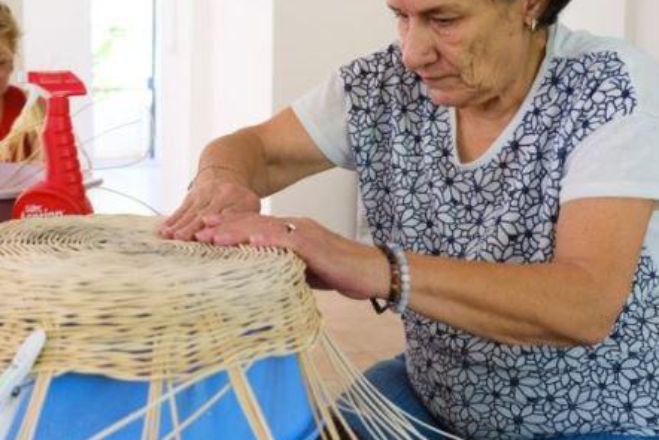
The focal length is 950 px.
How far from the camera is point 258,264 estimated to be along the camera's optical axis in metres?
0.81

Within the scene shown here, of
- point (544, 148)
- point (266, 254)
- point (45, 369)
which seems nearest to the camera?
point (45, 369)

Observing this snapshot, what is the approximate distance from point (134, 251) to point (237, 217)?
0.46ft

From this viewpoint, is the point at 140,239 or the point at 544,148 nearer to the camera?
the point at 140,239

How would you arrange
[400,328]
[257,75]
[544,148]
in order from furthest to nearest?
[257,75] > [400,328] > [544,148]

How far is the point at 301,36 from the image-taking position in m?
5.37

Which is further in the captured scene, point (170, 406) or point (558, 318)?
point (558, 318)

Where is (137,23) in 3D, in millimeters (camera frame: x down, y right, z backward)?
(-2355, -2293, -11133)

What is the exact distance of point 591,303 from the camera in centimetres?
109

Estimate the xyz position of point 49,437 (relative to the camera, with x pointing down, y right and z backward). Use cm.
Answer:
(16, -21, -71)

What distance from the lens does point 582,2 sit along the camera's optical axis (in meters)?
4.46

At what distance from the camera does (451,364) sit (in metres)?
1.32

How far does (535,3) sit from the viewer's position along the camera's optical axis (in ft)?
4.24

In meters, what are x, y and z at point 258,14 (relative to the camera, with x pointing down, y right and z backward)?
(-1.20, -0.41, -5.46)

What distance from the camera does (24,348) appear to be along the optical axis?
0.67 m

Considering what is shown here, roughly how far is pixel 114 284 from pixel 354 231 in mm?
4976

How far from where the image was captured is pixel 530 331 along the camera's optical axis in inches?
42.3

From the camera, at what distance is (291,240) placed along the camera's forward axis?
94 centimetres

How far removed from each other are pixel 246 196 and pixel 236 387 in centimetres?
54

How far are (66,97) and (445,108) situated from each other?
54 cm

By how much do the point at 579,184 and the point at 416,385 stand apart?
0.42 metres

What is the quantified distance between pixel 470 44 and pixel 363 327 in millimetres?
3117
